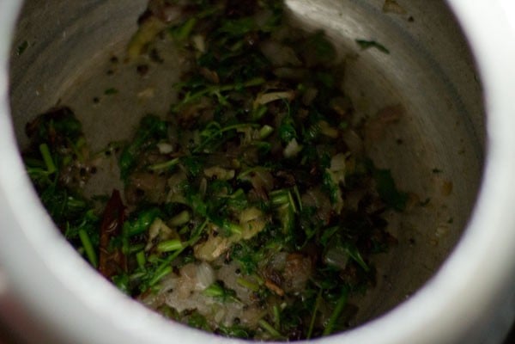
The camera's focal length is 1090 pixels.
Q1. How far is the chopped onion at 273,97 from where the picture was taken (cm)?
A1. Estimated at 47.7 cm.

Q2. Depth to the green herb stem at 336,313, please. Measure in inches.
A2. Approximately 17.8 in.

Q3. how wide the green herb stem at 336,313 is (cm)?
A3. Maybe 0.3 cm.

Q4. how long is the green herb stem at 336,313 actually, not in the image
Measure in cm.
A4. It's 2.1 cm long.

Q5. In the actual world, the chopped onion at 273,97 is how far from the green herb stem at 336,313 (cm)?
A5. About 9.8 cm, straight-line.

